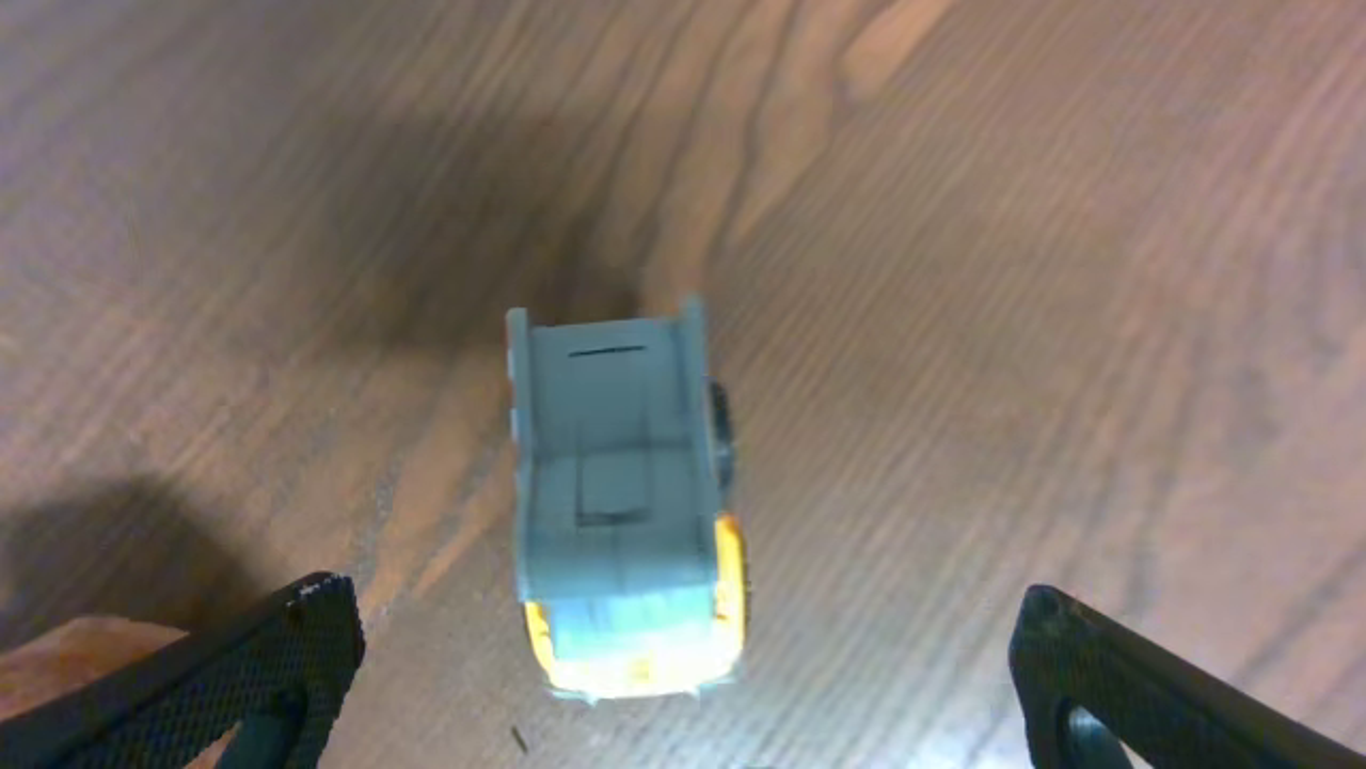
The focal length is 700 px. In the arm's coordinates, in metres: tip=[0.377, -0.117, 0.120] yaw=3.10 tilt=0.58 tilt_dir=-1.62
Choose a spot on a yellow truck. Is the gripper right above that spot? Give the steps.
Yellow truck: at (630, 513)
Going straight down, the gripper lands at: (674, 582)
Error right in the image: about -0.010 m
Error up in the image: about 0.014 m
Image right, in the arm's axes = (cos(yaw), sin(yaw)) = (cos(3.10), sin(3.10)) = (-0.999, 0.042)
Image up, in the arm's axes = (-sin(yaw), cos(yaw)) = (-0.042, -0.999)
Move = error right * image right + error up * image up = -0.010 * (-0.999, 0.042) + 0.014 * (-0.042, -0.999) = (0.009, -0.014) m
Target = tip + move = (0.377, -0.117) + (0.009, -0.014) = (0.386, -0.131) m
Distance to move = sqrt(0.009^2 + (-0.014)^2) = 0.017 m
Lined up (within 0.02 m)? 0.017 < 0.02, so yes
